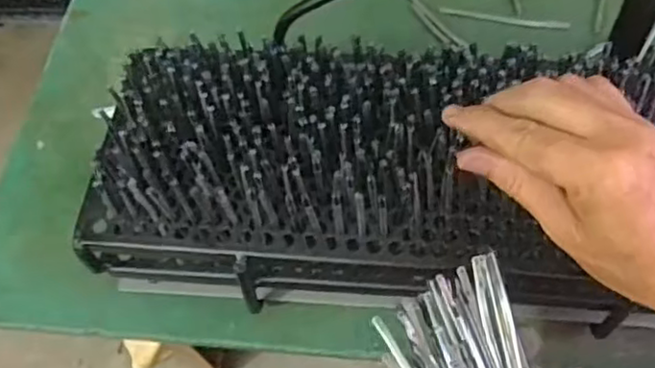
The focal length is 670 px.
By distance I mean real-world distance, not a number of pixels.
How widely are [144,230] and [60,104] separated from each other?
0.206 m

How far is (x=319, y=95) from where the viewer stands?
0.370 metres

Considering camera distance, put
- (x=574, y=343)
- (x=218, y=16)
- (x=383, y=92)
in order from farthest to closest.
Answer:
(x=218, y=16) > (x=574, y=343) > (x=383, y=92)

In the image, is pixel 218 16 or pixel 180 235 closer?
pixel 180 235

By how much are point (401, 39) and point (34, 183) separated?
30.0cm

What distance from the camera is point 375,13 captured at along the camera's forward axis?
54.8 centimetres

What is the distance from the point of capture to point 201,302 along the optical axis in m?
0.455

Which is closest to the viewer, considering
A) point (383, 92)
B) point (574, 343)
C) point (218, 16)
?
point (383, 92)

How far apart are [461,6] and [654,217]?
1.057 feet

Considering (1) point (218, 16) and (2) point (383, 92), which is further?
(1) point (218, 16)

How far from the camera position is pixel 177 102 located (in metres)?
0.379

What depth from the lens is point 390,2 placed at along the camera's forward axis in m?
0.554

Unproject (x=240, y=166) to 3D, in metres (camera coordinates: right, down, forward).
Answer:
(-0.045, -0.009, 0.356)

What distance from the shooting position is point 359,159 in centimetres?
35.1

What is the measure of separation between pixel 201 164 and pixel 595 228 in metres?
0.200

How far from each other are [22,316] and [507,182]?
1.095ft

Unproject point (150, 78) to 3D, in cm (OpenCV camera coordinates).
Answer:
(-10.0, -6.0, 39.1)

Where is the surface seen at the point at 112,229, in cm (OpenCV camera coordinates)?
(-11.8, 2.5, 38.2)

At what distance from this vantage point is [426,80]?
14.50 inches

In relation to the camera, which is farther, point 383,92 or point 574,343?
point 574,343

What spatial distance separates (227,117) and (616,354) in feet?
0.902

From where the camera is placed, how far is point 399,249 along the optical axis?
36.2 cm

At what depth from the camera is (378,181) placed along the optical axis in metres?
0.361
